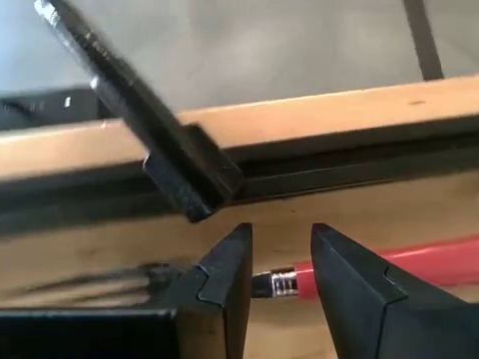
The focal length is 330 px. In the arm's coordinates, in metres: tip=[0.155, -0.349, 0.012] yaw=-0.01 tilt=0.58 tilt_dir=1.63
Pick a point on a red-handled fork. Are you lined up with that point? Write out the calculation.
Red-handled fork: pixel (449, 261)
Going straight down, the gripper lands at: (282, 238)
Error right in the picture: about 0.064 m
Error up in the picture: about -0.009 m
Picture right, in the arm's axes = (cos(yaw), sin(yaw)) = (cos(-0.01), sin(-0.01)) = (1.000, -0.010)
Picture up, in the arm's axes = (-sin(yaw), cos(yaw)) = (0.010, 1.000)
Move = error right * picture right + error up * picture up = 0.064 * (1.000, -0.010) + (-0.009) * (0.010, 1.000) = (0.064, -0.010) m
Goal = tip + move = (0.155, -0.349) + (0.064, -0.010) = (0.219, -0.359) m
Length of the move = sqrt(0.064^2 + (-0.010)^2) = 0.065 m
Lined up (within 0.02 m)? 0.065 >= 0.02, so no
